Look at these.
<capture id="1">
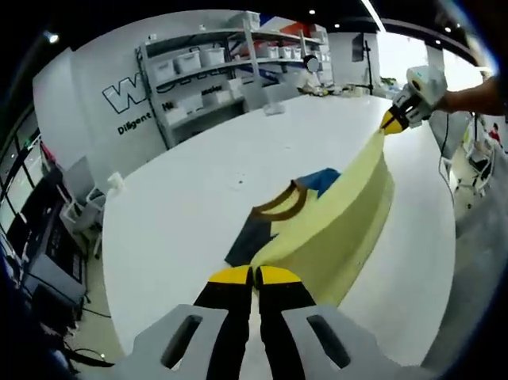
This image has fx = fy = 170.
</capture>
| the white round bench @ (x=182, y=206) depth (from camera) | 0.43 m |
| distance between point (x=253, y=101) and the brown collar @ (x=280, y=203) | 1.93 m |
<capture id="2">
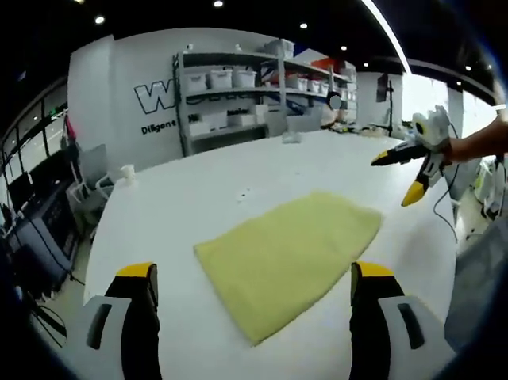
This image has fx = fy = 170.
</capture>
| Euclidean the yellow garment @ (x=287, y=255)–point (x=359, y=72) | 6.46 m |
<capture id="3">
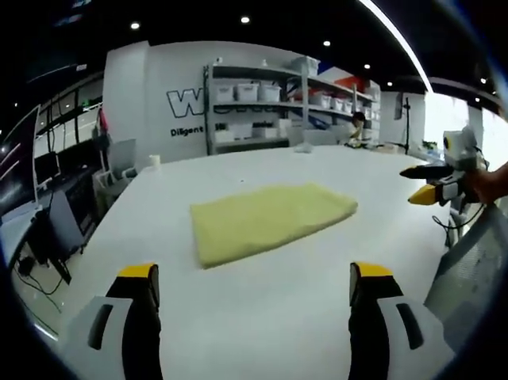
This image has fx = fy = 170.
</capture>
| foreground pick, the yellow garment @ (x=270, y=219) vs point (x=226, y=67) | The yellow garment @ (x=270, y=219) |
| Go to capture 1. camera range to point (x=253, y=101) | 1.92 m |
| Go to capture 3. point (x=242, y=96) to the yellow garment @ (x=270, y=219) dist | 2.14 m |
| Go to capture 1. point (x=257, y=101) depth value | 1.93 m |
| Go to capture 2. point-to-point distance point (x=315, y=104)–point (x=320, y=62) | 1.33 m |
